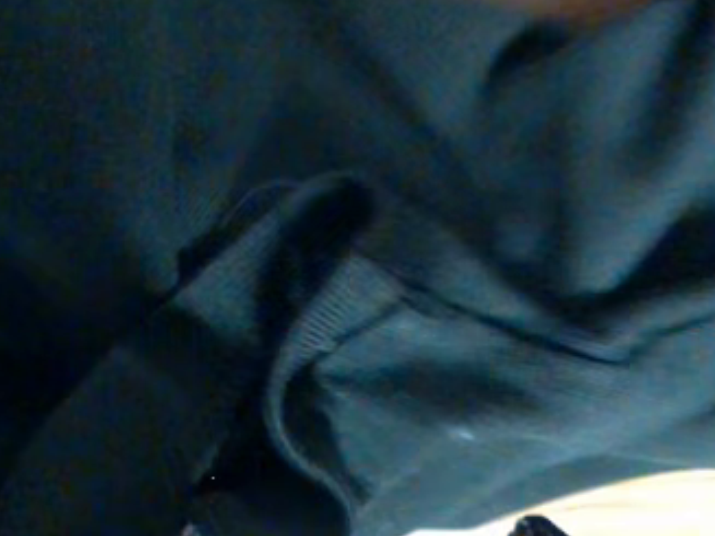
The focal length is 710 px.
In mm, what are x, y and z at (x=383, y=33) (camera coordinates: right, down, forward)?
(5, -48, 148)

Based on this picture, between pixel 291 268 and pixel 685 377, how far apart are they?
92 millimetres

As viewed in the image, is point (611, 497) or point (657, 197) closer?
point (657, 197)

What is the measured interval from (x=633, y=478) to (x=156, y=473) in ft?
0.456

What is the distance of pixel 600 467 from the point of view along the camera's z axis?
0.625ft

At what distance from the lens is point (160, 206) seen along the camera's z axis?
0.148 metres

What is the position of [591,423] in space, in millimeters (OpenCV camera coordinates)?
(52, 35, 157)

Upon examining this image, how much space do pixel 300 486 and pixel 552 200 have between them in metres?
0.080

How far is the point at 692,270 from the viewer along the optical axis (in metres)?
0.156

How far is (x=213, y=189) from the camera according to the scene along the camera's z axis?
149mm

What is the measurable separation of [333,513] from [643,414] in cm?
7.5

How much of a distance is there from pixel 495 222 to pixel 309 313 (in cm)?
4.4

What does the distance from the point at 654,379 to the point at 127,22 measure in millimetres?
133

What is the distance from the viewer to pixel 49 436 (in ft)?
0.469

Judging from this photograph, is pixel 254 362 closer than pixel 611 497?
Yes

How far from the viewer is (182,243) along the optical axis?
15.0 centimetres

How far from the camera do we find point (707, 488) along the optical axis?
222mm

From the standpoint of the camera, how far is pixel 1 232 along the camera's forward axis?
0.145 m

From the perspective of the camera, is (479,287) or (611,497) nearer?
(479,287)

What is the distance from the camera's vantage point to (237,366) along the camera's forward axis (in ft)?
0.479

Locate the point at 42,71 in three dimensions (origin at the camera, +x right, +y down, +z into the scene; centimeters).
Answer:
(-6.1, -3.8, 13.8)
